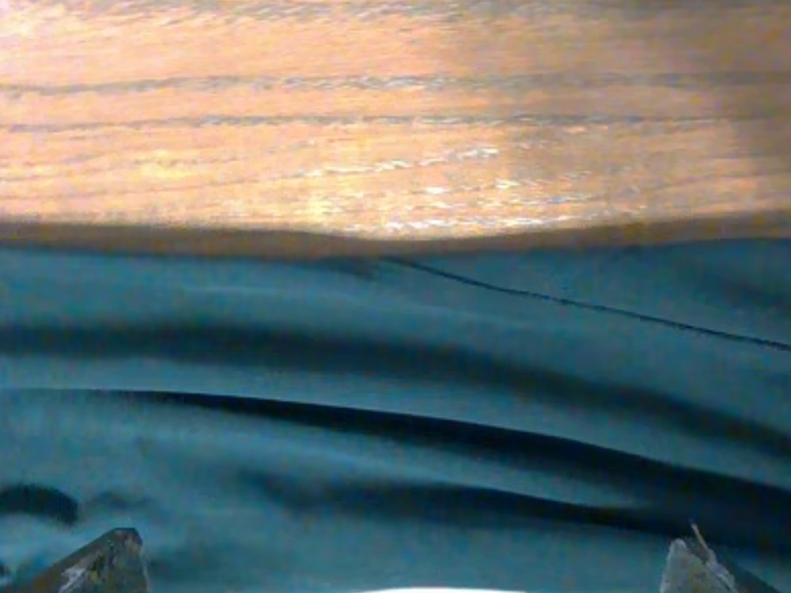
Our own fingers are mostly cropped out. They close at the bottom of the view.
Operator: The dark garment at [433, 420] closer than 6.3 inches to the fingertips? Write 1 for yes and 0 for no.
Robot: 1
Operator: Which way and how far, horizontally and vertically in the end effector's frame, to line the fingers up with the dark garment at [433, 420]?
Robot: right: 0.3 inches and down: 1.2 inches
